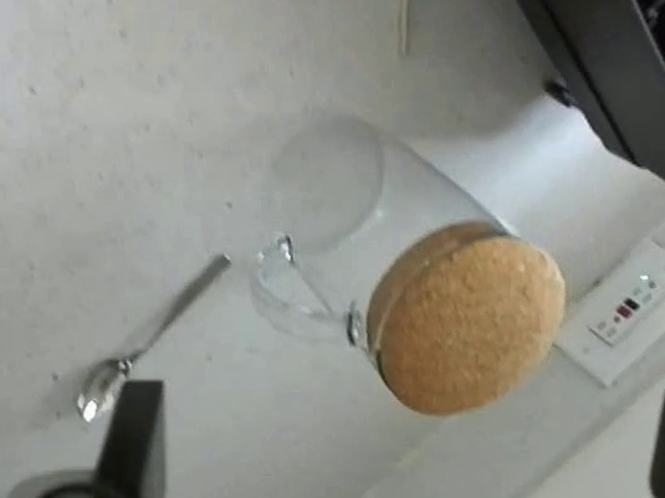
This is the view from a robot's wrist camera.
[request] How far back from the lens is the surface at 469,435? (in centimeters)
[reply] Close to 83.6 centimeters.
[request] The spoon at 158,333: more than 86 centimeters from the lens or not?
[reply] No.
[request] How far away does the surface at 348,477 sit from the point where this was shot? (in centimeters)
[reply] 84.3 centimeters from the camera.
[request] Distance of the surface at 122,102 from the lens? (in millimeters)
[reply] Around 586 millimeters.
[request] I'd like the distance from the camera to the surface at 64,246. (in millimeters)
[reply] Approximately 612 millimeters.
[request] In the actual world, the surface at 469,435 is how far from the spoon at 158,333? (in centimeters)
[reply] Approximately 31.8 centimeters.
